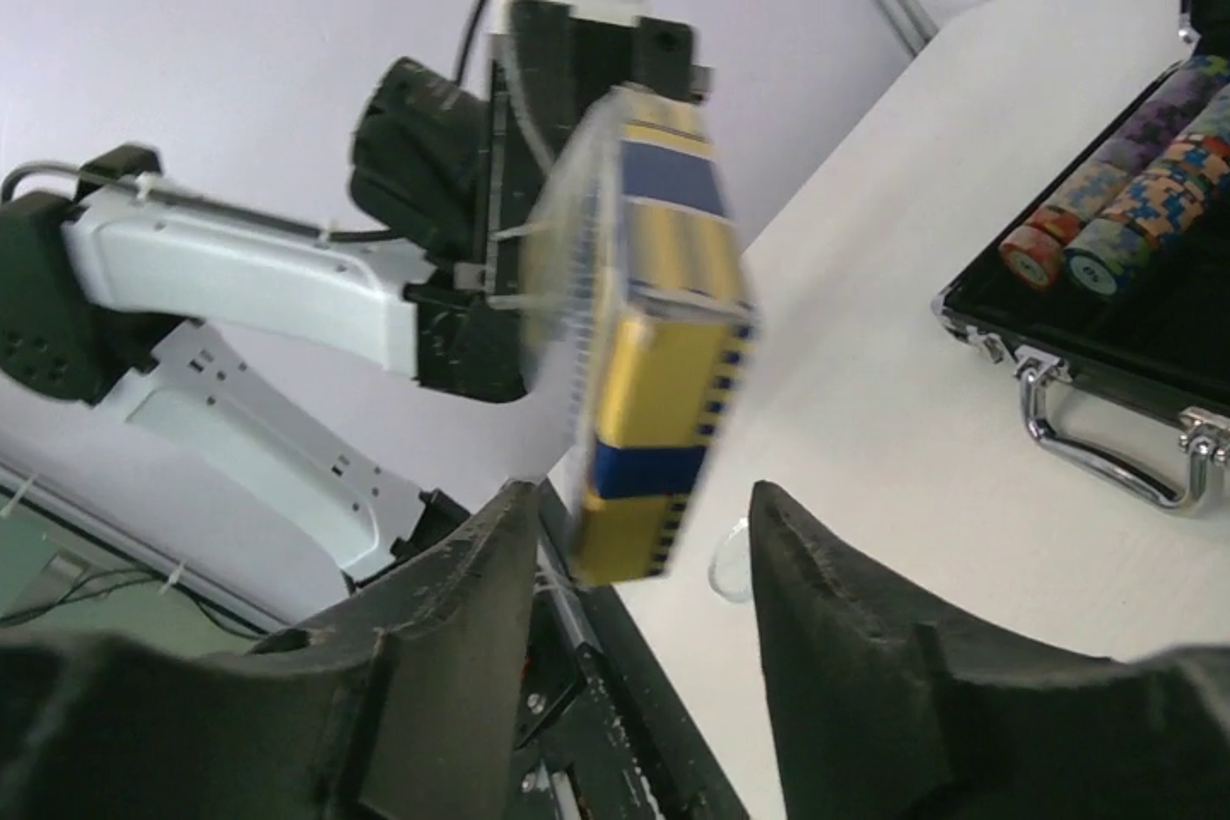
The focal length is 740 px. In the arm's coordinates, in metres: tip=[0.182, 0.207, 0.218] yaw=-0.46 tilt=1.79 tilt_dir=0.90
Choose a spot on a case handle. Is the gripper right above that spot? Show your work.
Case handle: pixel (1218, 439)
Where the gripper would land: below the image
Error right in the image ≈ 0.107 m
Error up in the image ≈ 0.099 m
Image right, in the arm's axes = (cos(yaw), sin(yaw)) = (cos(-0.46), sin(-0.46)) = (0.896, -0.444)
Image up, in the arm's axes = (-sin(yaw), cos(yaw)) = (0.444, 0.896)
Move = error right · image right + error up · image up = 0.107 · (0.896, -0.444) + 0.099 · (0.444, 0.896) = (0.140, 0.041) m
New position = tip + move = (0.182, 0.207) + (0.140, 0.041) = (0.322, 0.248) m
Length of the move = √(0.140² + 0.041²) = 0.146 m
Lined up (within 0.02 m)? 0.146 ≥ 0.02, so no
